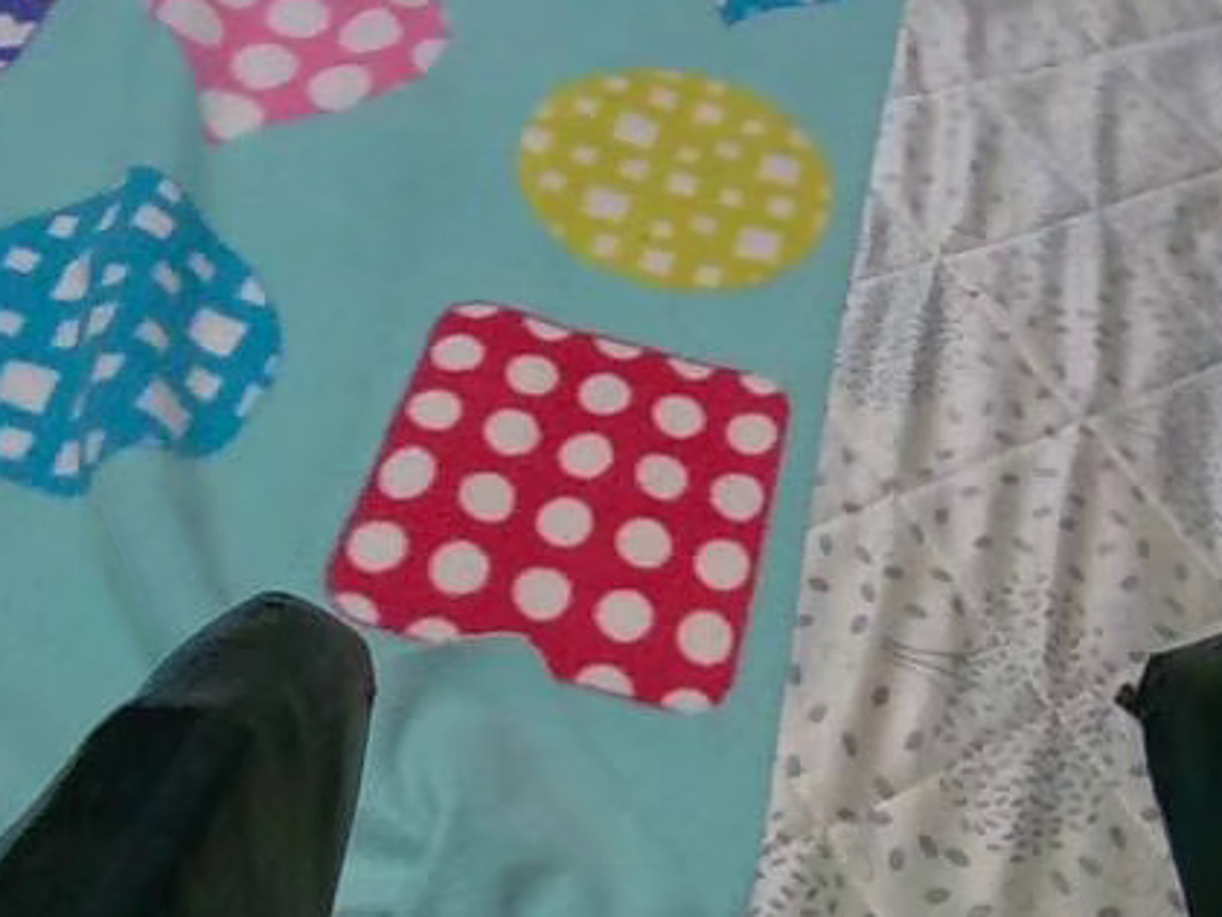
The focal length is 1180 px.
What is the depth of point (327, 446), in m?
0.41
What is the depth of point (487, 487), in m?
0.41
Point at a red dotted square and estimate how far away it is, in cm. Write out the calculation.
Position in the image: (574, 487)
Opposite edges: (381, 451), (760, 555)
Size in pixels = √((760 − 381)² + (555 − 451)²) = 393 px
Physical size ≈ 13.9 cm
Depth = focal length × physical size / size in pixels = 1180 × 13.9 / 393 = 41.7 cm
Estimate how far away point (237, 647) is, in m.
0.08
